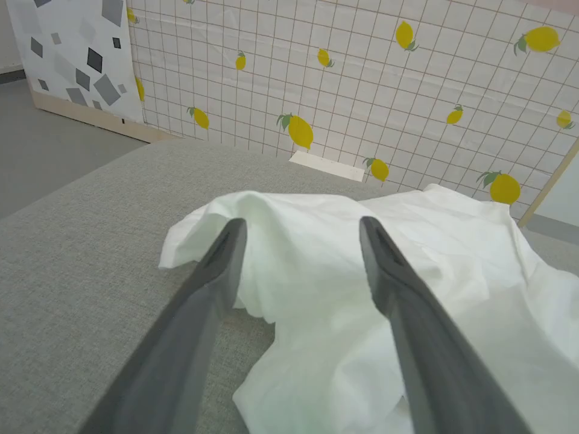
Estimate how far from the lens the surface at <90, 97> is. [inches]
40.7 in
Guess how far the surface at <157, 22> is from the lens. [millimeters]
806 mm
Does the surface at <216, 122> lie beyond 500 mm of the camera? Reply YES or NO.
YES
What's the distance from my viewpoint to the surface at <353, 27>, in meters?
0.678 m
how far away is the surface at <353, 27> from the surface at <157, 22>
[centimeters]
55.3 cm
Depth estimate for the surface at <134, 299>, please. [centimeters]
19.5 cm
